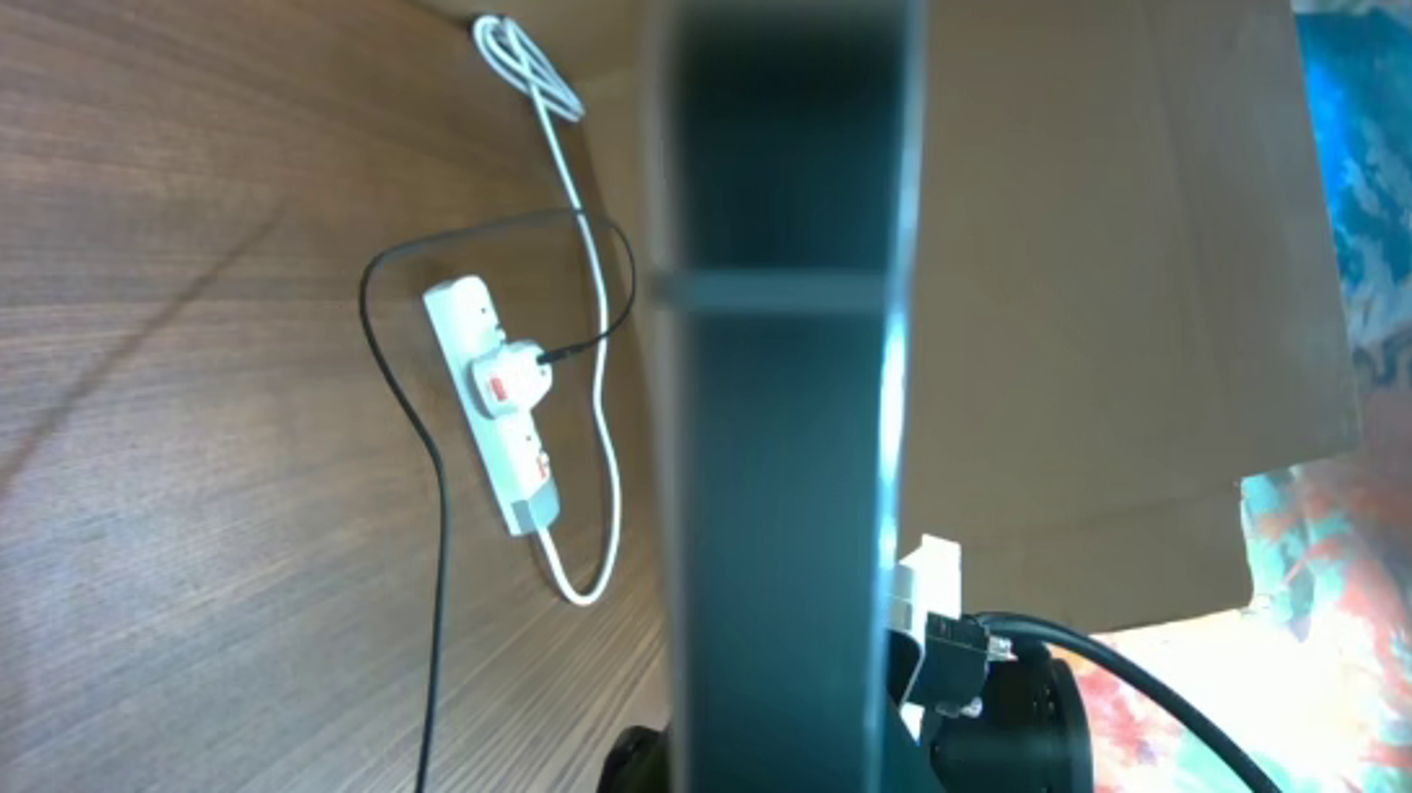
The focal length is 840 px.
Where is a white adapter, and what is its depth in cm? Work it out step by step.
Pixel: (501, 379)
Endpoints: (466, 278), (554, 522)
Size in the image = sqrt((554 - 466)^2 + (522 - 278)^2) = 259 px
True size: about 20.5 cm
Distance from the camera = focal length * true size / size in the image = 840 * 20.5 / 259 = 66.5 cm
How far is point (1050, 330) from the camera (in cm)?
96.0
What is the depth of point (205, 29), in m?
0.47
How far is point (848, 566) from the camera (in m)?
0.06
